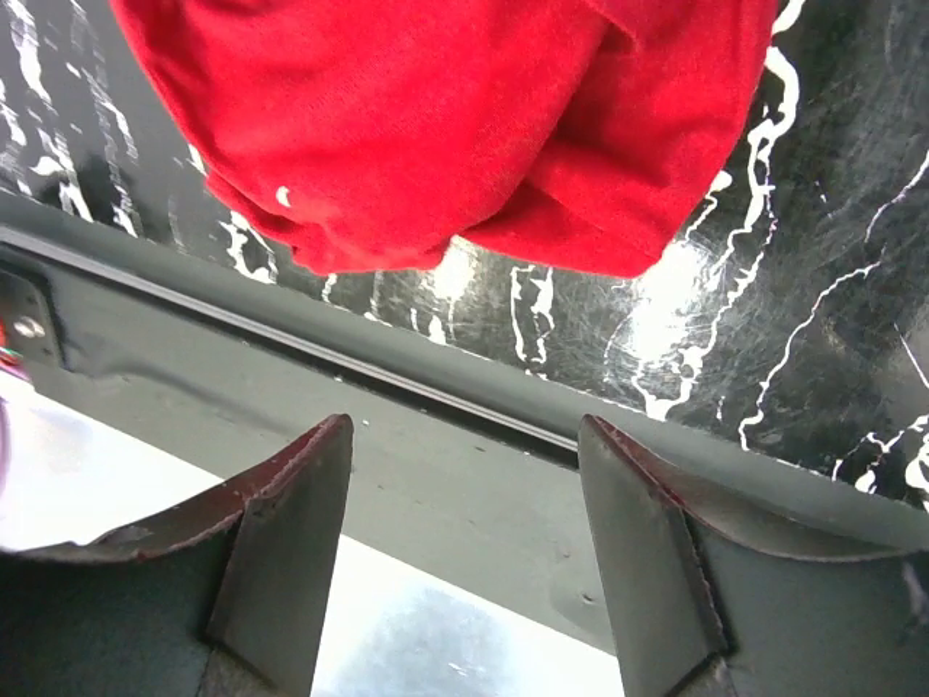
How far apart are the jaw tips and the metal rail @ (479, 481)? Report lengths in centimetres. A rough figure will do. ~16 centimeters.
